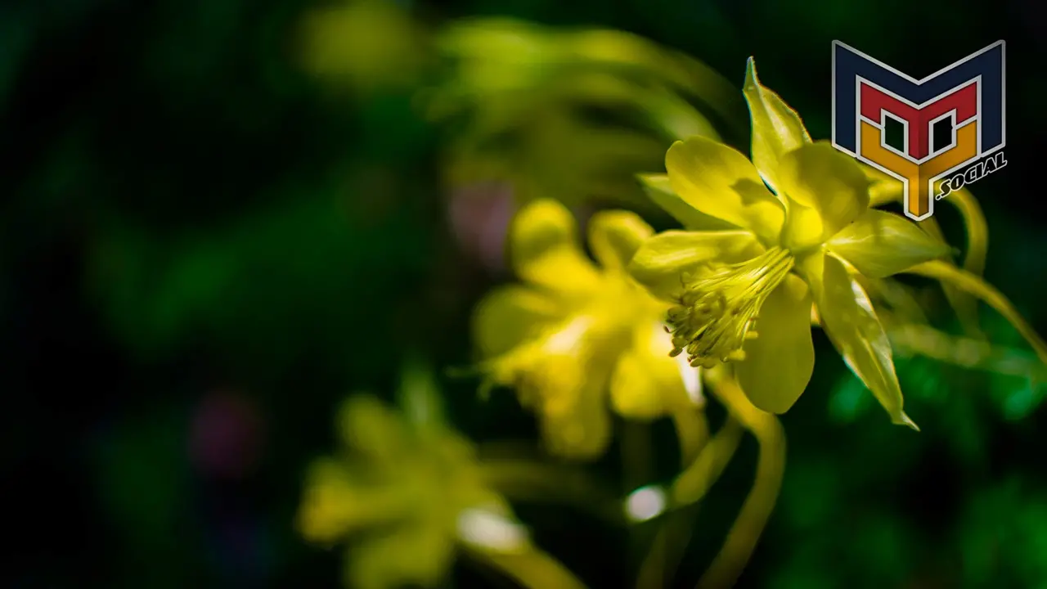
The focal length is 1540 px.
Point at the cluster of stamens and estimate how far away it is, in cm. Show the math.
Pixel: (724, 307)
Opposite edges: (671, 355), (782, 249)
Size in the image = √((782 − 671)² + (355 − 249)²) = 153 px
True size ≈ 2.5 cm
Distance = focal length × true size ÷ size in the image = 1540 × 2.5 ÷ 153 = 25.2 cm
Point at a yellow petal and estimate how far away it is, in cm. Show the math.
Pixel: (860, 335)
Opposite edges: (824, 258), (914, 428)
Size in the image = √((914 − 824)² + (428 − 258)²) = 192 px
True size ≈ 2.9 cm
Distance = focal length × true size ÷ size in the image = 1540 × 2.9 ÷ 192 = 23.3 cm
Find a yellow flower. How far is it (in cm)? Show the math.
Pixel: (778, 258)
Opposite edges: (750, 60), (894, 421)
Size in the image = √((894 − 750)² + (421 − 60)²) = 389 px
True size ≈ 6.2 cm
Distance = focal length × true size ÷ size in the image = 1540 × 6.2 ÷ 389 = 24.5 cm
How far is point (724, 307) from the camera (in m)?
0.255
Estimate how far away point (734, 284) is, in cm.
25.4
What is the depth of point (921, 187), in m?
0.259
